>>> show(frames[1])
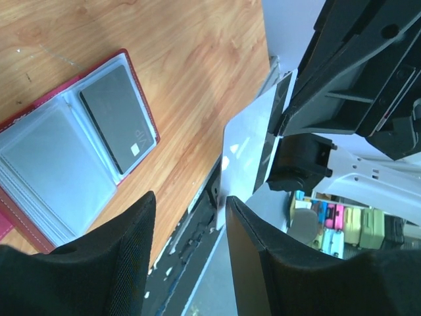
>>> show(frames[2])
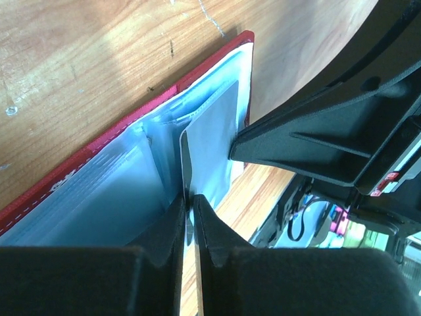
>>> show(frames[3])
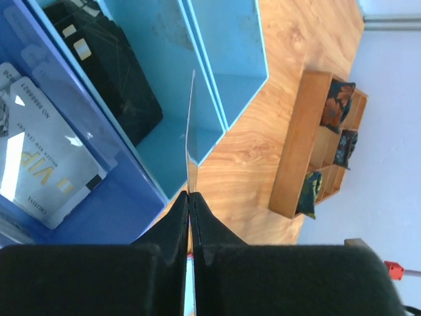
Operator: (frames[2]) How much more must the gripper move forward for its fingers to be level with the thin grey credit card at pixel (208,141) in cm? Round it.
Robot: 2
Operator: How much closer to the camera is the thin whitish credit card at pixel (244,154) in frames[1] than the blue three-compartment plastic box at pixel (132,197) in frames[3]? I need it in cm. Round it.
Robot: 7
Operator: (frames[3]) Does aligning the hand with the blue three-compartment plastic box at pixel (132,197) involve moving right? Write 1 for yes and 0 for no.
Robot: 0
